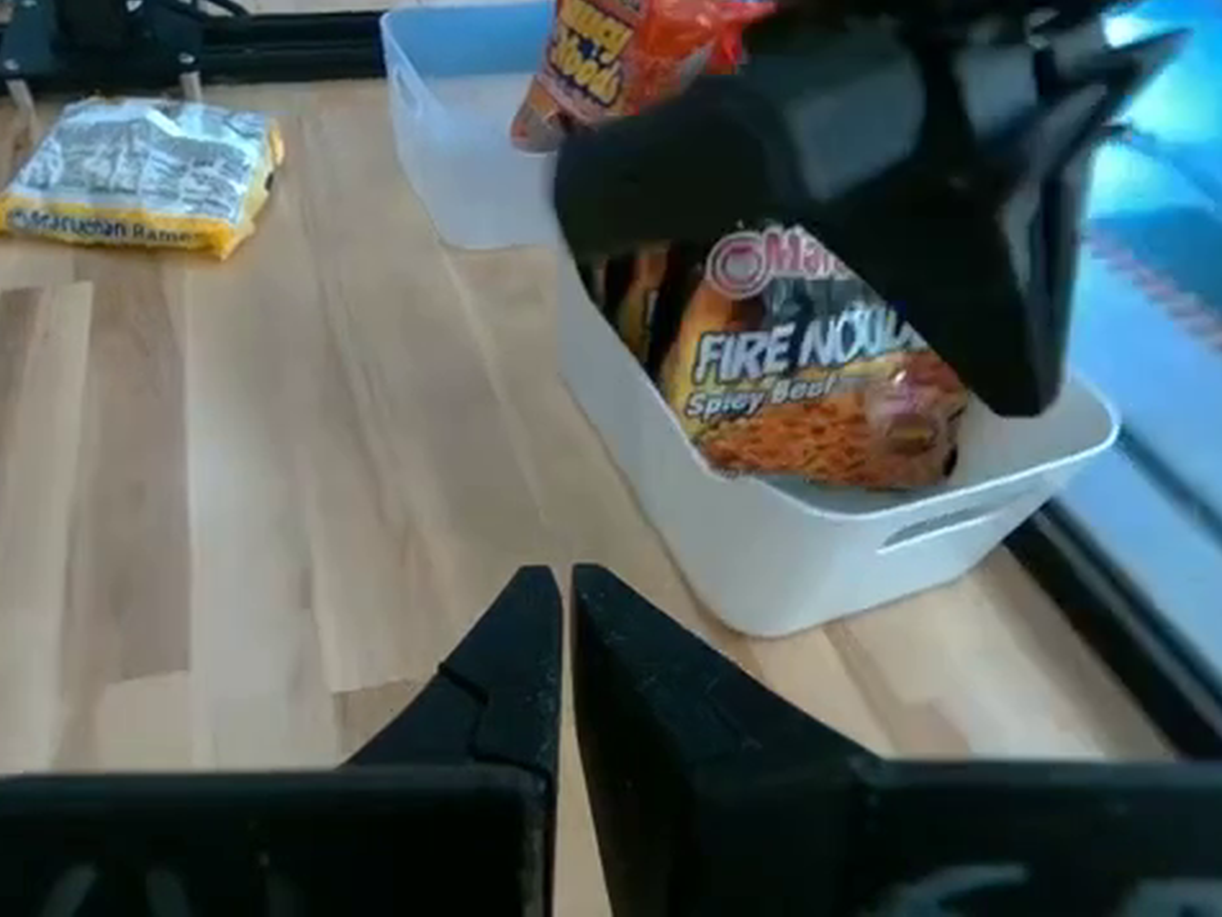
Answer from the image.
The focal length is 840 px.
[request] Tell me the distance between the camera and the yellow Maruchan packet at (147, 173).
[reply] roughly 435 mm
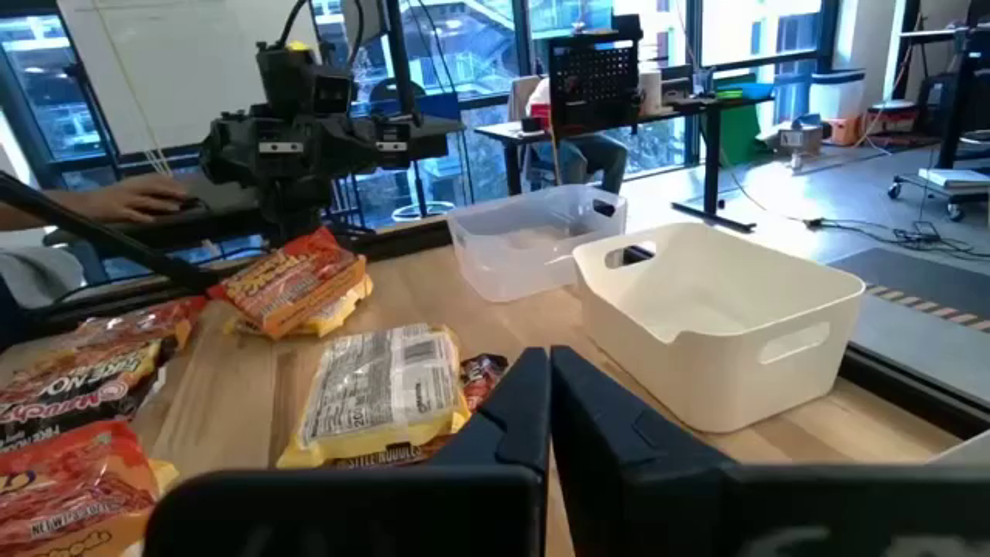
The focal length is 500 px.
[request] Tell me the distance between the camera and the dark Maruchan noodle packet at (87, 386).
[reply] roughly 431 mm
